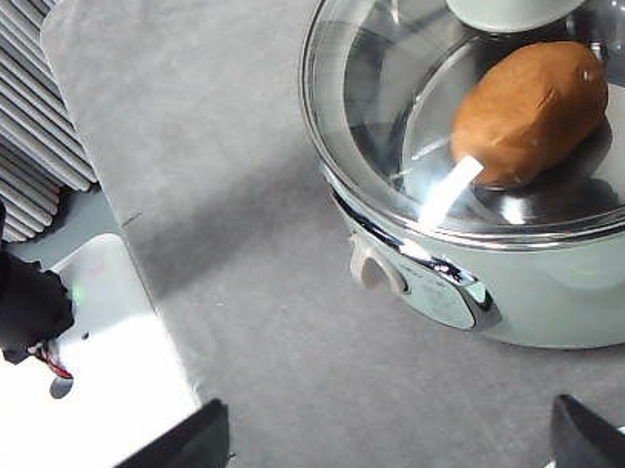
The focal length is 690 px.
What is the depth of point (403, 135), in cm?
42.7
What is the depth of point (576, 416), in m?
0.116
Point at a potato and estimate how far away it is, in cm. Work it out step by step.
Position in the image: (532, 112)
Edge pixels: (478, 160), (593, 53)
Size in the image = sqrt((593 - 478)^2 + (160 - 53)^2) = 157 px
Actual size: about 8.1 cm
Distance from the camera = focal length * actual size / size in the image = 690 * 8.1 / 157 = 35.6 cm
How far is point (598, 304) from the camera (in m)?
0.312
